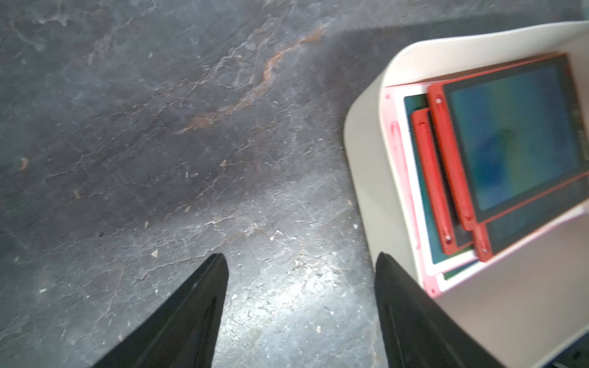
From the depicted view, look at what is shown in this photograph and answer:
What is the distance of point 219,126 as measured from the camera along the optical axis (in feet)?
0.63

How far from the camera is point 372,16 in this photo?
244mm

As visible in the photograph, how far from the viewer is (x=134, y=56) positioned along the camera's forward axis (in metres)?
0.18

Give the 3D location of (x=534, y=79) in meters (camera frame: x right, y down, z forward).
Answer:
(0.264, -0.104, 0.226)

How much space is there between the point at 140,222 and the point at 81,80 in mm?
120

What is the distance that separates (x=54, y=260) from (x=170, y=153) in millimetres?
108

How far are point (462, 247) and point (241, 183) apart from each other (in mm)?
224

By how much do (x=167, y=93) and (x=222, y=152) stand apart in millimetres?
69

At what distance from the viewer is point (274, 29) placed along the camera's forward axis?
21.5cm

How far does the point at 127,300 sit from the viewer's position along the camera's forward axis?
0.16 meters

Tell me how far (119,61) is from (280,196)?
178mm

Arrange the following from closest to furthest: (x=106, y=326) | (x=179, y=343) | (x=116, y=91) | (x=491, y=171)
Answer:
(x=179, y=343) < (x=106, y=326) < (x=116, y=91) < (x=491, y=171)

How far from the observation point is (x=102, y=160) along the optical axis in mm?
166

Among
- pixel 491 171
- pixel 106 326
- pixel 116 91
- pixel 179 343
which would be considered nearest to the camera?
pixel 179 343

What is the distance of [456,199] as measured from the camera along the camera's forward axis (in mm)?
197

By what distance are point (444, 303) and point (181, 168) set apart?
0.28 m

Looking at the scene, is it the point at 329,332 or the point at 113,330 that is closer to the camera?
the point at 113,330

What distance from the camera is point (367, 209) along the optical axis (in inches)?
7.47

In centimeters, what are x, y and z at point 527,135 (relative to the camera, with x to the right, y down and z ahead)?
(24.9, -4.4, 22.0)

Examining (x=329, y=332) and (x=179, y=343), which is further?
(x=329, y=332)

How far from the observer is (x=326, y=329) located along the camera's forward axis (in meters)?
0.19

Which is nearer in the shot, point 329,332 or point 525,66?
point 329,332

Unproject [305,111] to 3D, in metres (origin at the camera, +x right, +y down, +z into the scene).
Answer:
(0.010, -0.066, 0.213)
